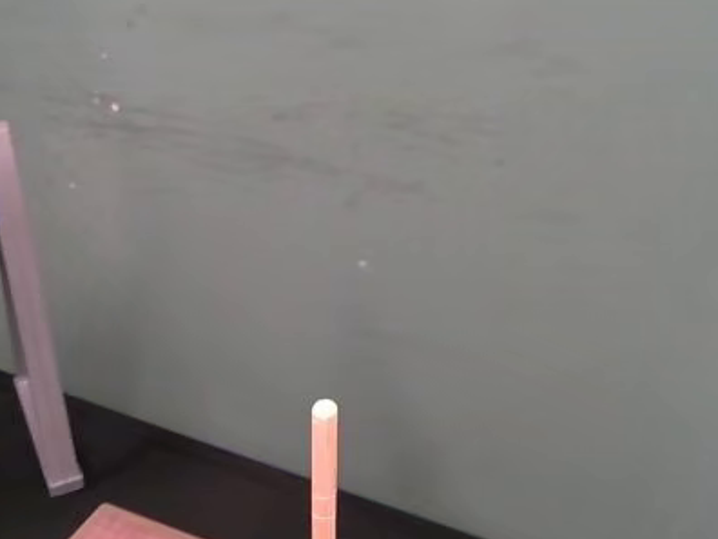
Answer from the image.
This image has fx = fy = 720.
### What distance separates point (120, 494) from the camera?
536 millimeters

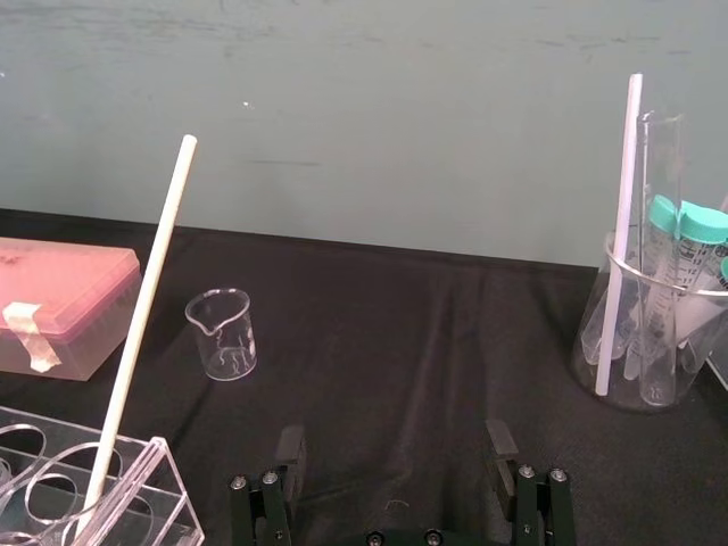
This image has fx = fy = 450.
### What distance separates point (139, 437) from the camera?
256 millimeters

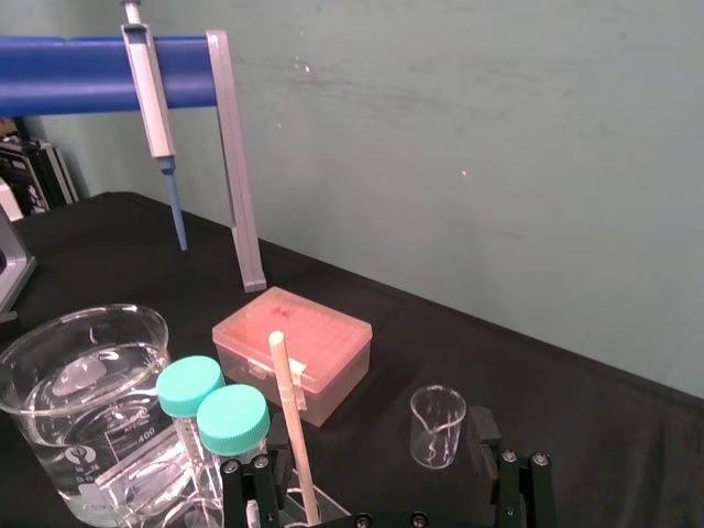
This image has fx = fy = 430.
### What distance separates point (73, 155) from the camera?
1489 millimeters

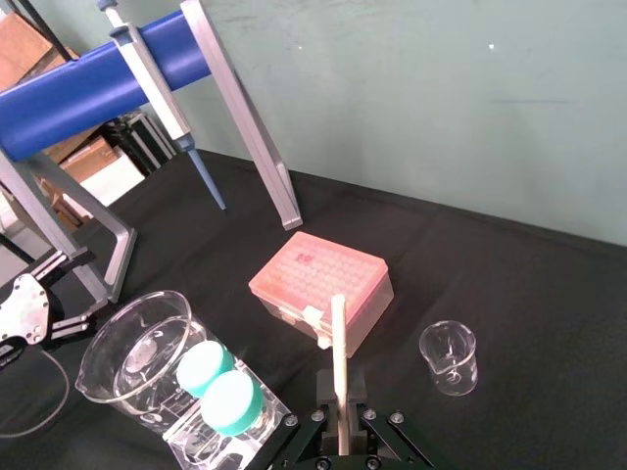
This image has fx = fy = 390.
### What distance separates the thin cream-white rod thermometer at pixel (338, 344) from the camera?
156 millimeters

